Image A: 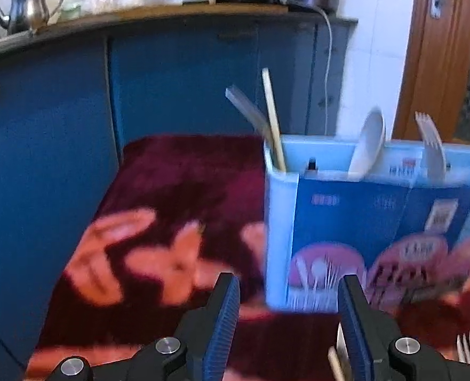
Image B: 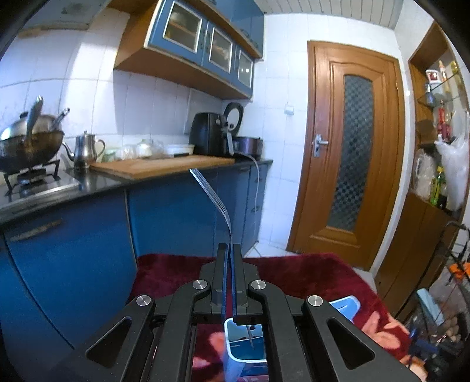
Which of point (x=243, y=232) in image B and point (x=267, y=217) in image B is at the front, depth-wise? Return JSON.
{"estimate": "point (x=243, y=232) in image B"}
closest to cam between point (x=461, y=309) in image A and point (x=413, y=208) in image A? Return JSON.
{"estimate": "point (x=413, y=208) in image A"}
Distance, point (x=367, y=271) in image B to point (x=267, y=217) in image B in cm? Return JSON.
{"estimate_cm": 112}
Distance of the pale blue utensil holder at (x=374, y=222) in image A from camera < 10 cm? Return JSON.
{"estimate": false}
